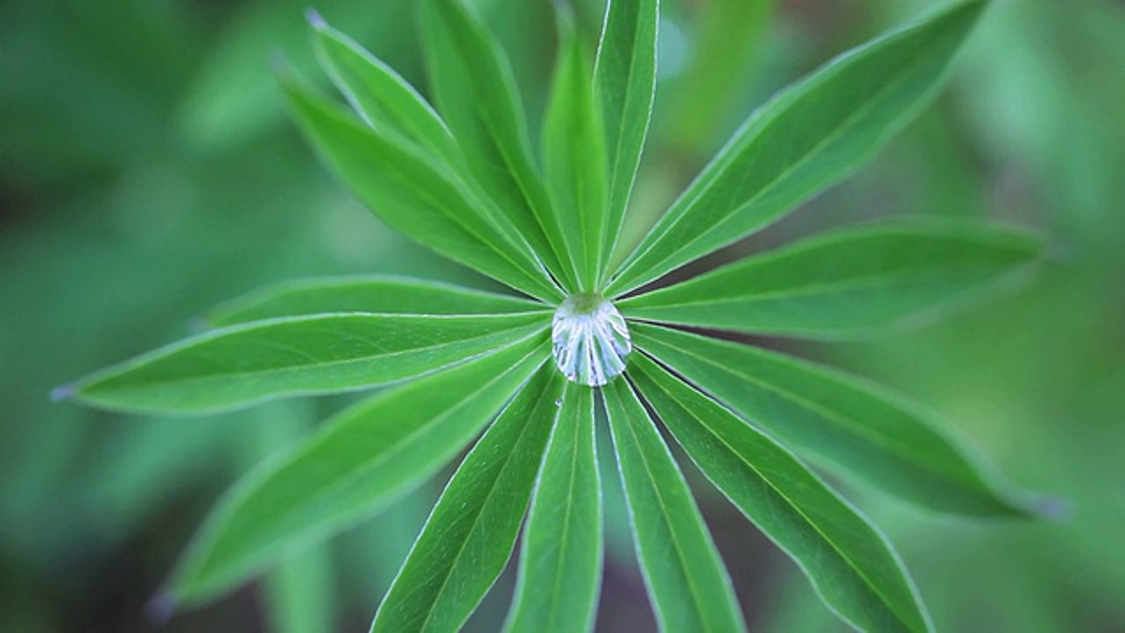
measured depth of the water droplet seen at column 589, row 340 ... 15.0 cm
viewer distance to the light green leaflet seen at column 297, row 359 ... 14.8 cm
dist the water droplet seen at column 589, row 340 to the light green leaflet seen at column 297, row 359 ... 2.5 cm
distance camera to pixel column 965, row 466 ... 15.2 cm
